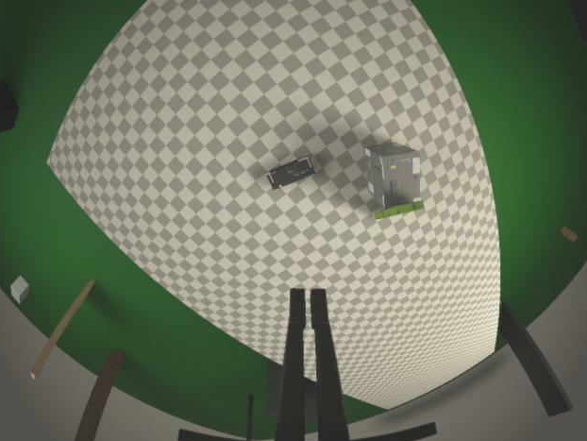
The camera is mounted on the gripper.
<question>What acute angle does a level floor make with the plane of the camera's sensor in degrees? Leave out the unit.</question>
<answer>27</answer>
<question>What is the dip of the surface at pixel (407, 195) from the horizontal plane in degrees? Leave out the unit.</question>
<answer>0</answer>
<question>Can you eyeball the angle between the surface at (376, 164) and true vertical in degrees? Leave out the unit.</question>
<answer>0</answer>
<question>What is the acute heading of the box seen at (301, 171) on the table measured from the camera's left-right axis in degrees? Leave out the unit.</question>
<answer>22</answer>
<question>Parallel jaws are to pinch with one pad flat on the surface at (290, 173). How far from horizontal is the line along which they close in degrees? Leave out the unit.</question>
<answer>90</answer>
